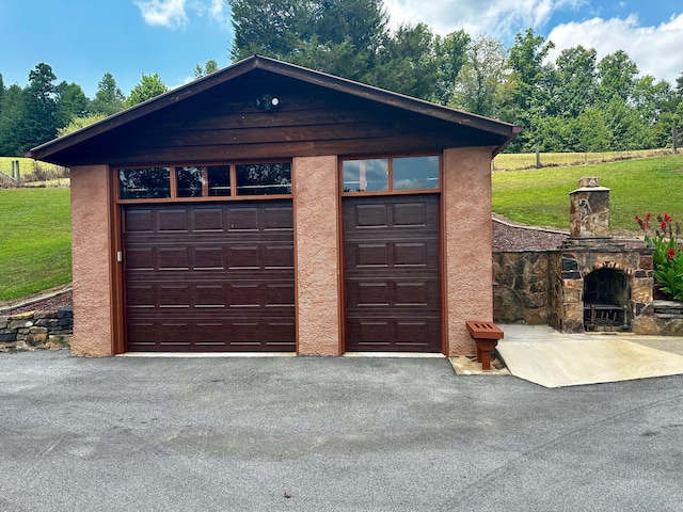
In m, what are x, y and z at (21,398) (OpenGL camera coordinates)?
(-3.50, -1.56, -4.70)

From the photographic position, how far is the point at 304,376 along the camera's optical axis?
531cm

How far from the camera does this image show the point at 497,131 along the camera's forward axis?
5625 millimetres

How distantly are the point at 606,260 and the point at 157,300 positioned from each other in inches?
276

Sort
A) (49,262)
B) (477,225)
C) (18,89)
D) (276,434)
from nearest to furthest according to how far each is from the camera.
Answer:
1. (276,434)
2. (477,225)
3. (49,262)
4. (18,89)

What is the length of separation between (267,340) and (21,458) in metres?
3.44

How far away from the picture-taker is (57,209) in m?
16.9

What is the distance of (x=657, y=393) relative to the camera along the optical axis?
4.39m

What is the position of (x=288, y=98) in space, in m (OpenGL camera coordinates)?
(-0.76, 2.27, -6.20)

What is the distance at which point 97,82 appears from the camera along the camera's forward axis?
7238 centimetres

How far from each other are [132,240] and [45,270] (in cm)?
535

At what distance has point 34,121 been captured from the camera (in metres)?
42.8

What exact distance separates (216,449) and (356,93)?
15.1ft

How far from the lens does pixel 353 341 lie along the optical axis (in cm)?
630

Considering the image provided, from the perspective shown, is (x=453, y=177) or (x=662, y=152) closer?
(x=453, y=177)

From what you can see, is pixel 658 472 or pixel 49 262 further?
pixel 49 262

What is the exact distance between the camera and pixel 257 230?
6434 mm

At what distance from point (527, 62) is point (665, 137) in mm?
13997

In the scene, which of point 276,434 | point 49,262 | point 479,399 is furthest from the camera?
point 49,262

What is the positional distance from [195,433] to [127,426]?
27.9 inches

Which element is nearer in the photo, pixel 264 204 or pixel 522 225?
pixel 264 204

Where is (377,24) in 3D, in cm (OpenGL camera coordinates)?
(165, 1072, -1984)

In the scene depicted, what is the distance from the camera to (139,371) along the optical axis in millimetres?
5660
